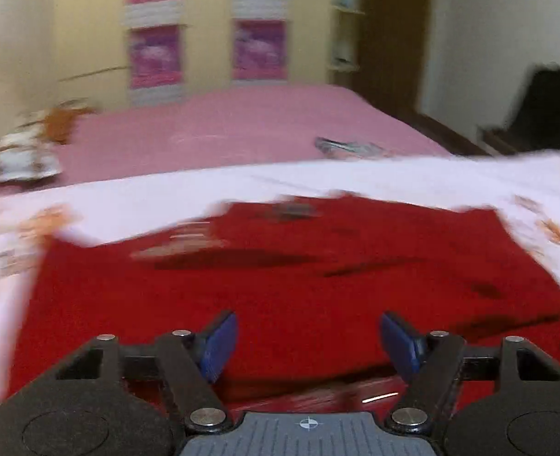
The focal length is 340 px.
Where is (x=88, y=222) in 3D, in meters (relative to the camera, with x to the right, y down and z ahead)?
(-0.214, -0.008, 0.347)

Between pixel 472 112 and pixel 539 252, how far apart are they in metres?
2.977

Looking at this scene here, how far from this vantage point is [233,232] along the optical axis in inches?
12.38

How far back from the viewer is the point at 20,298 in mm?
253

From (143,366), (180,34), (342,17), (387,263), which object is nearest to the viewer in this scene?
(143,366)

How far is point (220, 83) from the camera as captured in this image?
235.4 cm

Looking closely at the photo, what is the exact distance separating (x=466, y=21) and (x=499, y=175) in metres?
2.944

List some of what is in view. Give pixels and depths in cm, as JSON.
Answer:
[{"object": "patterned pillow", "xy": [15, 160], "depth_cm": 99.6}, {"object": "red garment", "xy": [309, 266], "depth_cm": 26.7}, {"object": "pink bed", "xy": [226, 132], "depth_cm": 122.0}]

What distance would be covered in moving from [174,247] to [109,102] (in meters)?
2.439

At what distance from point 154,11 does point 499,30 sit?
2633 millimetres

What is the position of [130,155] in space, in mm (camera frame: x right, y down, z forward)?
(-571, -275, 1223)

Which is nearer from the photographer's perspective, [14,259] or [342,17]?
[14,259]

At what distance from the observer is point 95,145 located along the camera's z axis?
54.21 inches

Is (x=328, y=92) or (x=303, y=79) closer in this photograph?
(x=328, y=92)

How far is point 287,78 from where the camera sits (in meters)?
2.434

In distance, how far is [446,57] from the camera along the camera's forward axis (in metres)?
2.816

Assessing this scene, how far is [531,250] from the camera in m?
0.312

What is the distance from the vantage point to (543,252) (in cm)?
30.9
